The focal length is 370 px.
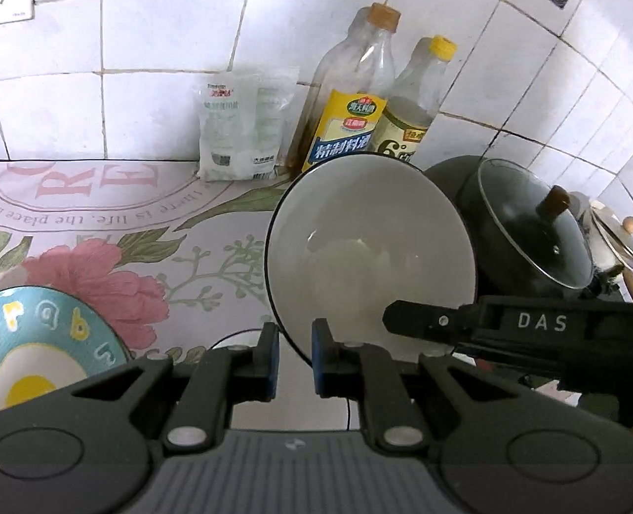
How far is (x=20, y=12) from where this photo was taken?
216 millimetres

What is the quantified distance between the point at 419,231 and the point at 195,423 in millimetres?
163

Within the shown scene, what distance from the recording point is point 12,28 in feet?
0.750

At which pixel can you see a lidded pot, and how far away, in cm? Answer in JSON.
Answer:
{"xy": [531, 231], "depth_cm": 43.4}

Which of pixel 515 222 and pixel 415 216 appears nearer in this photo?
pixel 415 216

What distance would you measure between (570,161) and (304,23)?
0.677 m

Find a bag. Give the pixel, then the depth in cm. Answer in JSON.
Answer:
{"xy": [242, 125], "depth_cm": 39.6}

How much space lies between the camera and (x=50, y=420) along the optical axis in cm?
5.3

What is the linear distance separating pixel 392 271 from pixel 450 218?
0.144 ft

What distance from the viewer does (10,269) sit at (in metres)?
0.292

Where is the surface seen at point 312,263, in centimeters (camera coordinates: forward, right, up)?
(19.2, -0.2, -0.3)

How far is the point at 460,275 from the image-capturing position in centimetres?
19.0

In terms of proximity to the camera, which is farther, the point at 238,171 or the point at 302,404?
the point at 238,171

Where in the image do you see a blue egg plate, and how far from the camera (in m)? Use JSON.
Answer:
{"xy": [22, 364], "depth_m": 0.233}

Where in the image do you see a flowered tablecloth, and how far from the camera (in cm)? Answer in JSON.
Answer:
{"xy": [101, 231], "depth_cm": 35.8}

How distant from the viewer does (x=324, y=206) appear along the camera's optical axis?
0.189 m

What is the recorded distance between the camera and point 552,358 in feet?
0.386

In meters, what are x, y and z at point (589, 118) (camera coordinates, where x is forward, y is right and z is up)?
(0.565, 0.568, 0.276)

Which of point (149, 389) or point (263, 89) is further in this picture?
point (263, 89)

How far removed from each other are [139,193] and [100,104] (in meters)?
0.122

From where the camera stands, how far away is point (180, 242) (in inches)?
15.09
